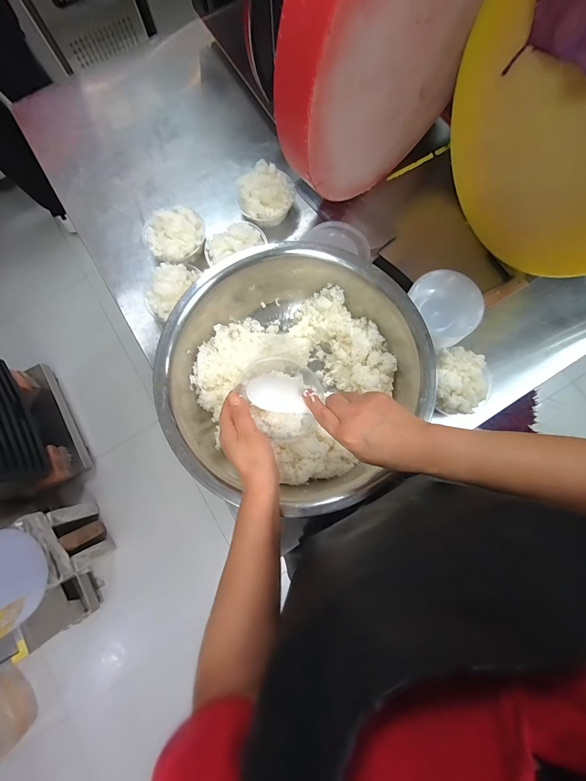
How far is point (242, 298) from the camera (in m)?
0.447
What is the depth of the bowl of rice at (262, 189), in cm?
61.2
